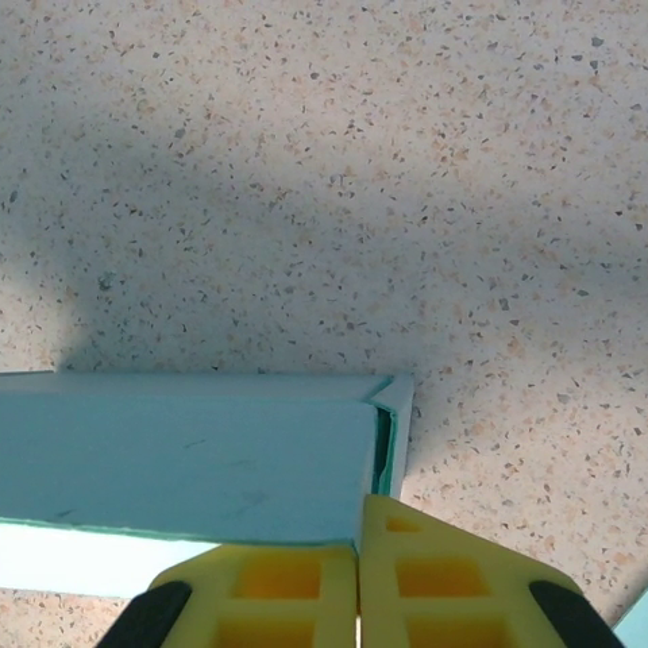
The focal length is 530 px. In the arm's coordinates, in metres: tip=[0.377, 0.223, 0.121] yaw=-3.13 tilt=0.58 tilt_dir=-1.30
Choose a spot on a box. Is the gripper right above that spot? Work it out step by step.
Box: at (64, 482)
Going straight down, the gripper lands at: (403, 449)
Gap right in the picture ≈ -0.044 m
Gap up in the picture ≈ 0.010 m (measured in the arm's xy plane; from this camera angle, the point appears below the landing spot)
Picture right, in the arm's axes = (cos(yaw), sin(yaw)) = (cos(-3.13), sin(-3.13)) = (-1.000, -0.012)
Picture up, in the arm's axes = (-sin(yaw), cos(yaw)) = (0.012, -1.000)
Move = gap right * picture right + gap up * picture up = -0.044 * (-1.000, -0.012) + 0.010 * (0.012, -1.000) = (0.044, -0.009) m
Target = tip + move = (0.377, 0.223) + (0.044, -0.009) = (0.421, 0.214) m
Distance to move = sqrt(0.044^2 + (-0.009)^2) = 0.045 m
Lined up (within 0.02 m)? 0.045 >= 0.02, so no
